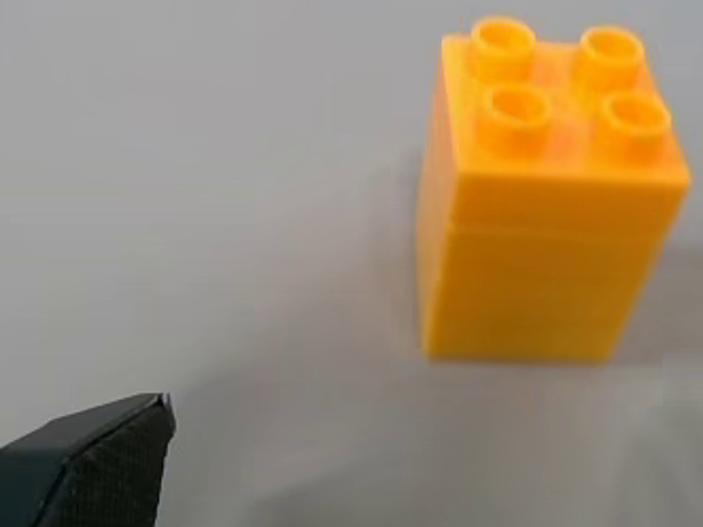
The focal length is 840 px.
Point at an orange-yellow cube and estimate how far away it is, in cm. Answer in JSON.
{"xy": [551, 194], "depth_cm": 11.3}
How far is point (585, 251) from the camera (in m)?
0.122
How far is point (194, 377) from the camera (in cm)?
13.3
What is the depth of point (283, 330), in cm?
14.0
